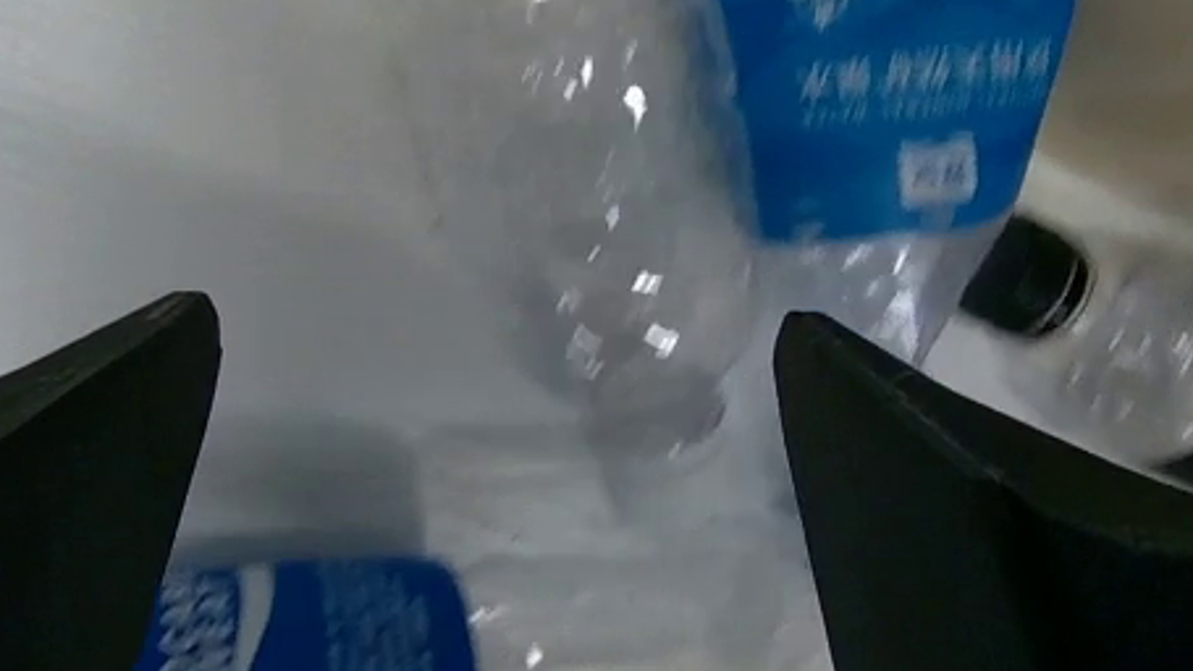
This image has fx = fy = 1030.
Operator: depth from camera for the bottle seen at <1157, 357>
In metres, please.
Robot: 0.262
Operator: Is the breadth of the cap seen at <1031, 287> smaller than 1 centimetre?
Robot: no
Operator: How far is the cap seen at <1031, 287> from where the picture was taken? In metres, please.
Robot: 0.262
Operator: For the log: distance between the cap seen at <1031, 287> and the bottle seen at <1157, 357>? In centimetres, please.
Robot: 3.7
